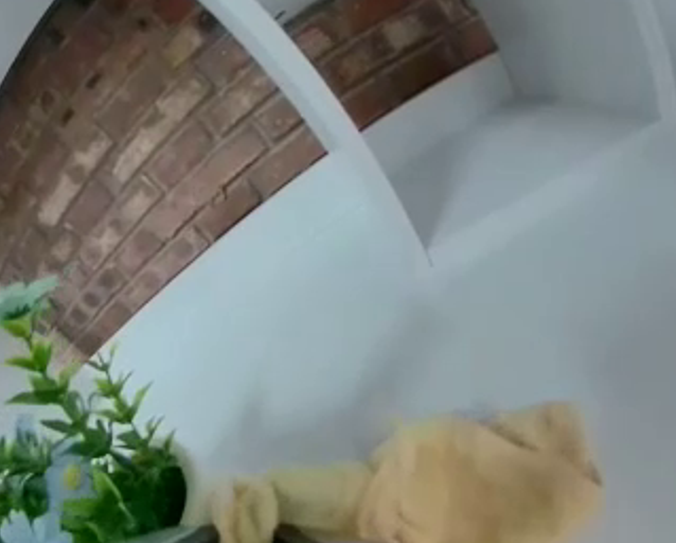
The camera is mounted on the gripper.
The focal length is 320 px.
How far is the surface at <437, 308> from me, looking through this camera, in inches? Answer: about 9.6 in
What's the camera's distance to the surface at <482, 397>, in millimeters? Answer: about 172 mm
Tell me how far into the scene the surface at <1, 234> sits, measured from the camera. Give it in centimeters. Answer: about 45.4 cm
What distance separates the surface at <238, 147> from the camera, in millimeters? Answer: about 506 mm
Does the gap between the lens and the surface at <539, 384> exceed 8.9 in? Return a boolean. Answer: false
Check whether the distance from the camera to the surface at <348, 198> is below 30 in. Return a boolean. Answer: true
